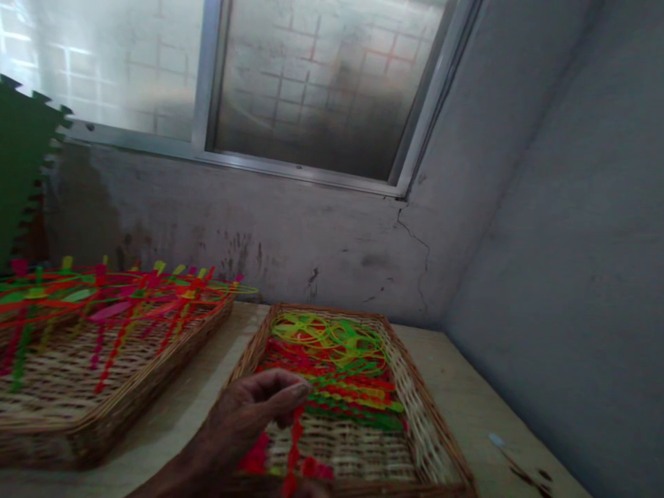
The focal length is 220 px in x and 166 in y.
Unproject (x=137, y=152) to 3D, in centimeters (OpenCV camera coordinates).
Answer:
(-54.3, -35.8, 61.6)

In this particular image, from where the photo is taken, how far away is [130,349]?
43.5 cm

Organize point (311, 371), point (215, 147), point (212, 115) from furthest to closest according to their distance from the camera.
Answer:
point (215, 147), point (212, 115), point (311, 371)

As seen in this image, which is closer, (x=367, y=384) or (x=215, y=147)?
(x=367, y=384)

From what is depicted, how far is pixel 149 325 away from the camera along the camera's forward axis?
51.0cm

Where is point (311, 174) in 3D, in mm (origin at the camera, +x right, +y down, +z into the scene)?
(-63, -308, 672)

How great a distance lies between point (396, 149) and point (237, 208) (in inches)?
22.65

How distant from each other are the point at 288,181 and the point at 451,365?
0.800 metres

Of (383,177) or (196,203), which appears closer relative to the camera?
(196,203)

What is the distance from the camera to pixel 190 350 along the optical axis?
438 millimetres

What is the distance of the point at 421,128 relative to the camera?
2.142ft

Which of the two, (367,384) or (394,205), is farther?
(394,205)

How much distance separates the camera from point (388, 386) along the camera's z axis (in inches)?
16.69

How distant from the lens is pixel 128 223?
2.163 feet

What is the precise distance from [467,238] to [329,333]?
574 millimetres

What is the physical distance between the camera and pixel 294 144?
0.704 meters

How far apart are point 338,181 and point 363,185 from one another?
0.273 ft

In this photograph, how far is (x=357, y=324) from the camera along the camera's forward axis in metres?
0.603

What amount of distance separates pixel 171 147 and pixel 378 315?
2.849ft

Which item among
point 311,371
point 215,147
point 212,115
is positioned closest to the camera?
point 311,371

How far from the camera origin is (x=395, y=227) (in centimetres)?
68.2

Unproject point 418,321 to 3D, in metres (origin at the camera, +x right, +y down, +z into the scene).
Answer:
(0.322, 0.358, 0.795)

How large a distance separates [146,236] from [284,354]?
62.1 cm
